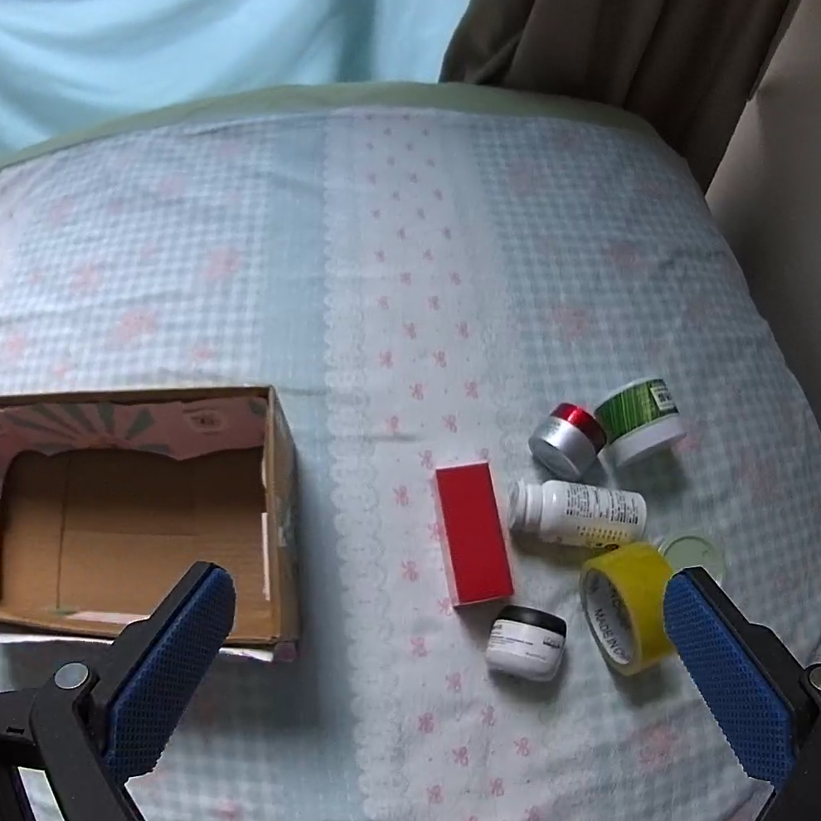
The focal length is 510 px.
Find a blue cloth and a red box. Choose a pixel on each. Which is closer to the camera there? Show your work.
Blue cloth: pixel (209, 19), depth ≈ 60.8 cm
Red box: pixel (467, 502), depth ≈ 37.4 cm
Compare the depths: 37.4 < 60.8
Closer to the camera: red box
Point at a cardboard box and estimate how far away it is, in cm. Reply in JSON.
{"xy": [70, 509], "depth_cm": 35.6}
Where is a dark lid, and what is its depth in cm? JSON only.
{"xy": [517, 614], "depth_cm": 34.5}
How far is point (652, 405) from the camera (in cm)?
39.0
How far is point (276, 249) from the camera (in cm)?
48.6
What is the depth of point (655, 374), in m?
0.47
